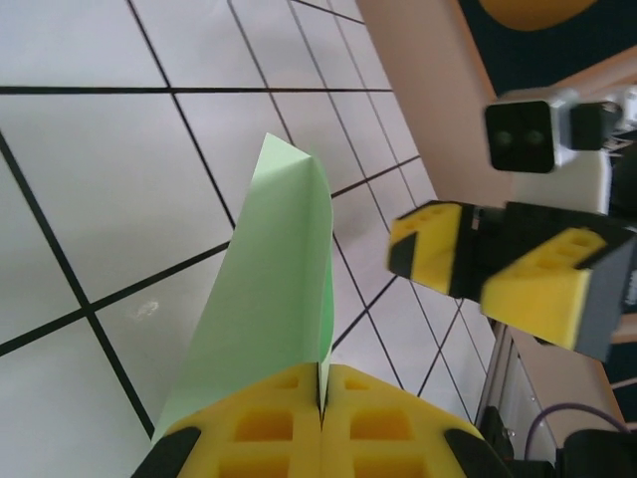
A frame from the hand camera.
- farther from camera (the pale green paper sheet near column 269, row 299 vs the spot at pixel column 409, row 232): the spot at pixel column 409, row 232
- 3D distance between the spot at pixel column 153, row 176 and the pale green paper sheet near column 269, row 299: 131 mm
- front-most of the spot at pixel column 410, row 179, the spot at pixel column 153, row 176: the spot at pixel column 153, row 176
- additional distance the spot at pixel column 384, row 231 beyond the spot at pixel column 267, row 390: 332 mm
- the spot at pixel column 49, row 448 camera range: 144 mm
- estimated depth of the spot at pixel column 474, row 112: 595 mm
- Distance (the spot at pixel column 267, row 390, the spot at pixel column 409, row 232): 160 mm
